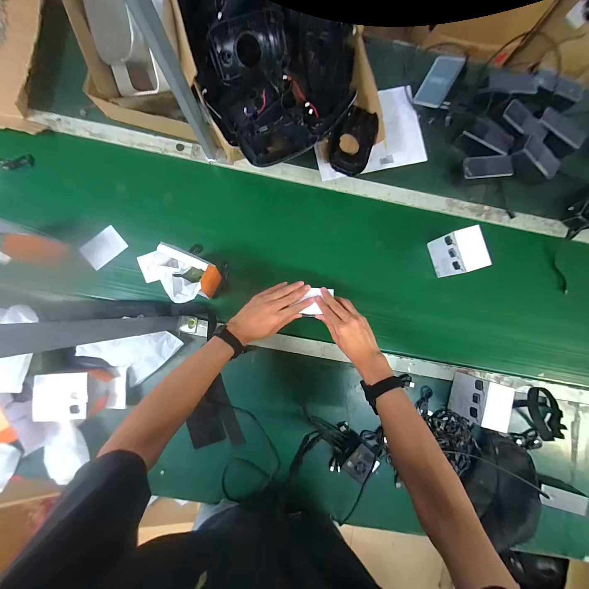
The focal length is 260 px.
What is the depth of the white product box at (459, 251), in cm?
65.4
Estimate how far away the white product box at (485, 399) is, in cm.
63.1
